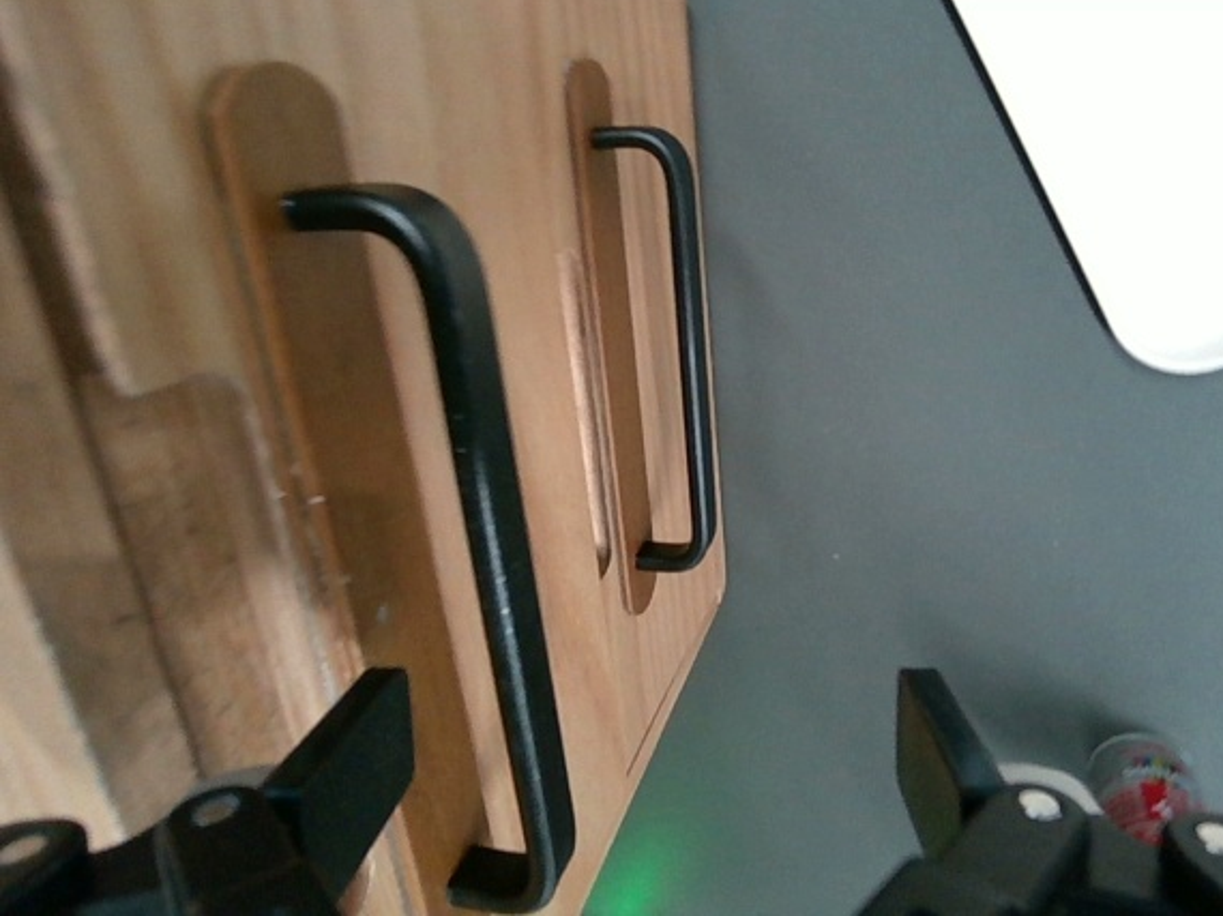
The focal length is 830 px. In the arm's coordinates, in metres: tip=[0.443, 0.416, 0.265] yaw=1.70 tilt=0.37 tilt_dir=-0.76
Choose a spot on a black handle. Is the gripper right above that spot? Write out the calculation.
Black handle: pixel (494, 882)
Spot straight below the gripper: (842, 312)
Error right in the picture ≈ -0.041 m
Error up in the picture ≈ -0.068 m
Picture right, in the arm's axes = (cos(yaw), sin(yaw)) = (cos(1.70), sin(1.70)) = (-0.129, 0.992)
Picture up, in the arm's axes = (-sin(yaw), cos(yaw)) = (-0.992, -0.129)
Move = error right * picture right + error up * picture up = -0.041 * (-0.129, 0.992) + (-0.068) * (-0.992, -0.129) = (0.073, -0.032) m
Target = tip + move = (0.443, 0.416) + (0.073, -0.032) = (0.516, 0.384) m
Distance to move = sqrt(0.073^2 + (-0.032)^2) = 0.080 m
Lined up (within 0.02 m)? 0.080 >= 0.02, so no
